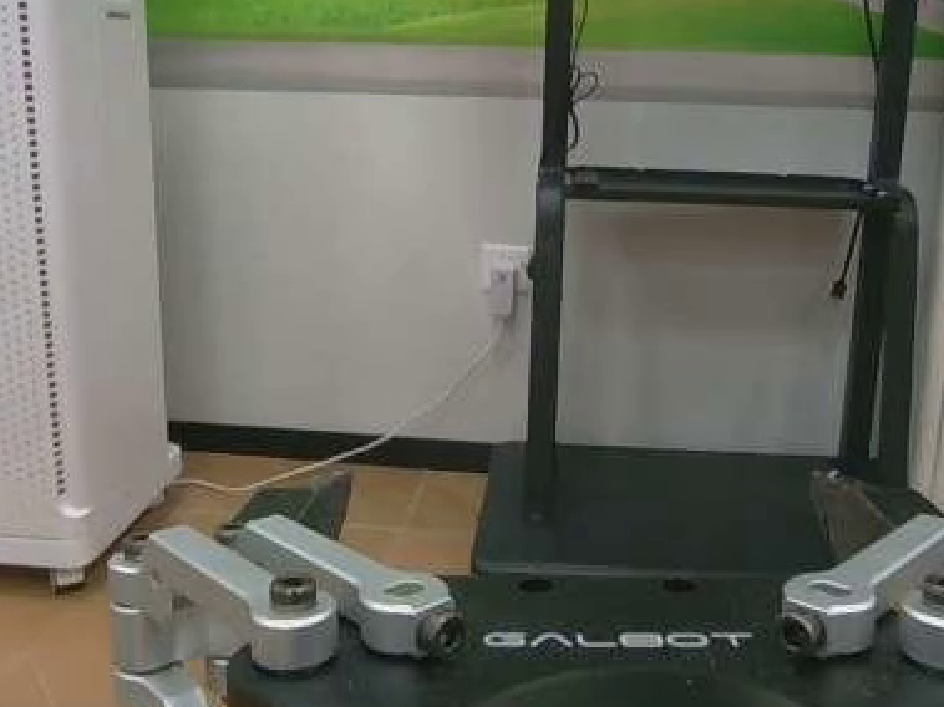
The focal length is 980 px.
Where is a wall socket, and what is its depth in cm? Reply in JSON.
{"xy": [506, 280], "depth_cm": 169.4}
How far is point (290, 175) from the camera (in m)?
1.718
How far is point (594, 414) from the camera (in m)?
1.762
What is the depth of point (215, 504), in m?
1.645
